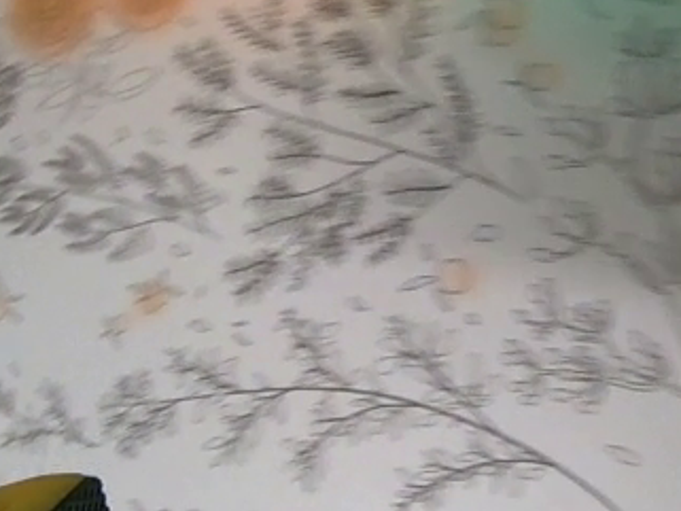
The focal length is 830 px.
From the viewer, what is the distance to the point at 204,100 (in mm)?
253

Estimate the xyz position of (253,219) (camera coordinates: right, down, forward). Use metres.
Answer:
(-0.024, -0.011, 0.241)

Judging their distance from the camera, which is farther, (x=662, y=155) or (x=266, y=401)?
(x=266, y=401)

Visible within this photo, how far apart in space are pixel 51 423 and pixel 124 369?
0.032 m

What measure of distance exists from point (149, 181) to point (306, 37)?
6.6cm

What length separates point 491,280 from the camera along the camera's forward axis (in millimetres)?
205

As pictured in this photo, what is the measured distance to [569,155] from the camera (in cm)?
19.7

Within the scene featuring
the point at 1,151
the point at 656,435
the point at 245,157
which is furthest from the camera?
the point at 1,151

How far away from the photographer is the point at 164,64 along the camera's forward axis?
261 millimetres

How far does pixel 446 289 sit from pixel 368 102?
2.21 inches

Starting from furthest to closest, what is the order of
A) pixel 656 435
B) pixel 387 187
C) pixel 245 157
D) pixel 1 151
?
pixel 1 151, pixel 245 157, pixel 387 187, pixel 656 435

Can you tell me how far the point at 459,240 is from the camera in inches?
8.26

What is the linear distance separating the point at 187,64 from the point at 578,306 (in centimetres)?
14.0

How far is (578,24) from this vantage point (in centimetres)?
19.8

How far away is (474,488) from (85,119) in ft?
0.551

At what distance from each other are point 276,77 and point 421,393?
0.099 m

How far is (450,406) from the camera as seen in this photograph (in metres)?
0.208

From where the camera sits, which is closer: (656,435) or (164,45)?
(656,435)

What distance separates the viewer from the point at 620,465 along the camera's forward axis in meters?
0.187

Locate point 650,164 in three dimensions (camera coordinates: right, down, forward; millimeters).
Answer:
(73, -21, 188)

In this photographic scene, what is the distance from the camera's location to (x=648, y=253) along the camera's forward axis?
0.187 metres

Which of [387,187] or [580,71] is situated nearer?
[580,71]

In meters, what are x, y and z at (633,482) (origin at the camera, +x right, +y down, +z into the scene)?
(0.066, 0.052, 0.185)
